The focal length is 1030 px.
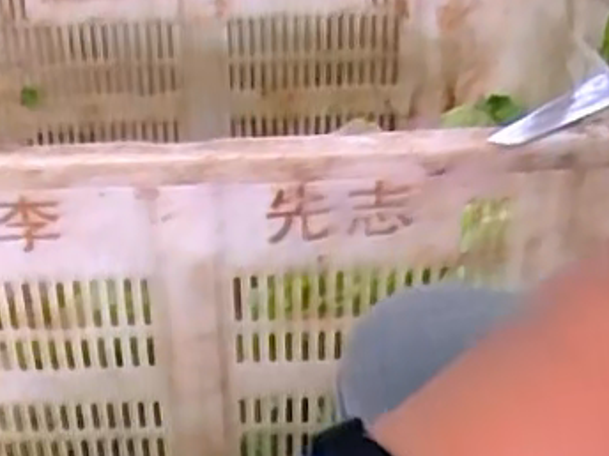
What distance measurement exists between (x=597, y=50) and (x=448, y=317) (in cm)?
41.7

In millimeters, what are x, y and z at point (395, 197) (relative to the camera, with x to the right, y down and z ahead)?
(56, -19, 646)

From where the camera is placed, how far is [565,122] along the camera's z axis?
2.054ft

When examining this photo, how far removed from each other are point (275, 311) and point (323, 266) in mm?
49

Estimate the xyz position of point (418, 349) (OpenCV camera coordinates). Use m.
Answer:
(0.061, 0.066, 0.572)

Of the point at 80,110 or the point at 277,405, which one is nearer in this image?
the point at 277,405

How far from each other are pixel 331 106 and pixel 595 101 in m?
0.452

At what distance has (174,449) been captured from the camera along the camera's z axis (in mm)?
758

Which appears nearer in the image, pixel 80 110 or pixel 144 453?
pixel 144 453

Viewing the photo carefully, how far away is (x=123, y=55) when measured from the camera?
103.0cm

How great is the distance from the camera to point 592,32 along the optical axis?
881mm

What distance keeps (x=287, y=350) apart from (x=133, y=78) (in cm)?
44.3

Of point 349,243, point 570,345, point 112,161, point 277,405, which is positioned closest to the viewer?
point 570,345

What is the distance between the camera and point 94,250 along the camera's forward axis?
0.645 meters

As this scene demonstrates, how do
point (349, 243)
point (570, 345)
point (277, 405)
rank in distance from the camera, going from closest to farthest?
1. point (570, 345)
2. point (349, 243)
3. point (277, 405)

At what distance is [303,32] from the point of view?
1.048 m

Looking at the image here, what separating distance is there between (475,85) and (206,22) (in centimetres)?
28.2

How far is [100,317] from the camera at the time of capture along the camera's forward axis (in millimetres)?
678

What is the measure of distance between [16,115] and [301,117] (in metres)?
0.296

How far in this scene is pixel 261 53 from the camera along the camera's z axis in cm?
105.7

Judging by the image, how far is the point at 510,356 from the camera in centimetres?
40.8

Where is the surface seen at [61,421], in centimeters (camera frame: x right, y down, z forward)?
(-17.5, 13.9, 73.1)

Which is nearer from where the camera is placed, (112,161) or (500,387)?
(500,387)
